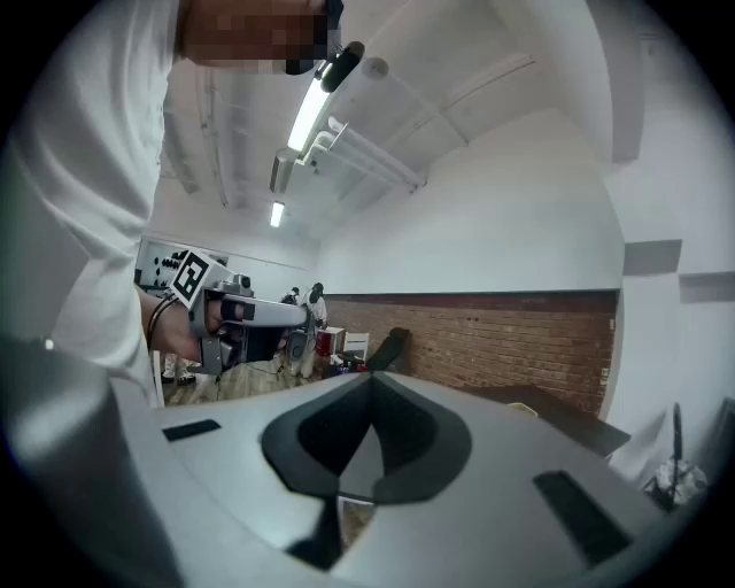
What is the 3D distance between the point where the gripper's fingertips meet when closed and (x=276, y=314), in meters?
0.14

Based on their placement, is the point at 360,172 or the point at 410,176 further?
the point at 360,172

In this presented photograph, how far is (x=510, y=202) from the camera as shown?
1.07 m

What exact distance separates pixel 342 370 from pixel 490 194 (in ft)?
7.28

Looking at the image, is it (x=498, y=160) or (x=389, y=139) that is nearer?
(x=498, y=160)

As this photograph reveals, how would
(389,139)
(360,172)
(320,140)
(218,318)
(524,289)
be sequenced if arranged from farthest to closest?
(360,172) → (389,139) → (320,140) → (524,289) → (218,318)

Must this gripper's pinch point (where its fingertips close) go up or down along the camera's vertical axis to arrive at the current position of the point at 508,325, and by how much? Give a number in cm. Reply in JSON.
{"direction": "down", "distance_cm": 23.0}

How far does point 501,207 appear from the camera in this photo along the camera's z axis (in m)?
1.14

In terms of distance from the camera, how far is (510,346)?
107.6 cm

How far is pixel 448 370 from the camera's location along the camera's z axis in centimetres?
146.2

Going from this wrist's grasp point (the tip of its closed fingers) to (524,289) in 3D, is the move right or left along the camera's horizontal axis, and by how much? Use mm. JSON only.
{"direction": "right", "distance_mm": 1053}

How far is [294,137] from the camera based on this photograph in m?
1.39

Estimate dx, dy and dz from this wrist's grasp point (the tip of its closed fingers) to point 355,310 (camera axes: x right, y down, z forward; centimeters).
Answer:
(-28.0, 33.4, 294.3)

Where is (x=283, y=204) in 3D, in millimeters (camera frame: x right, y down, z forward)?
(-1623, -1539, 2806)

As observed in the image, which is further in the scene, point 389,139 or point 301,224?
point 301,224

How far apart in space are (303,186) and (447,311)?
118.09 inches

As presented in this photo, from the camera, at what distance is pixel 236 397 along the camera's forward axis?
1469 millimetres

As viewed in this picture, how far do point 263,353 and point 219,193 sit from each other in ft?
16.32

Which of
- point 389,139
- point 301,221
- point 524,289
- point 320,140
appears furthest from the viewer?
point 301,221

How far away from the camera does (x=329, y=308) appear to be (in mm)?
4076

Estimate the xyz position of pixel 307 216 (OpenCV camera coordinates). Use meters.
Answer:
(-1.507, -1.694, 3.756)

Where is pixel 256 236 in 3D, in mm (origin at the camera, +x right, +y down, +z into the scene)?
(-3079, -1417, 4057)

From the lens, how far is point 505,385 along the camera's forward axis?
3.379ft

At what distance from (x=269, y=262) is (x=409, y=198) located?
3.95 metres

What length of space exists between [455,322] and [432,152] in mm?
1961

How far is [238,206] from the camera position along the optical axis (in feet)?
12.18

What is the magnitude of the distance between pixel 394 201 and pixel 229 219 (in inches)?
168.98
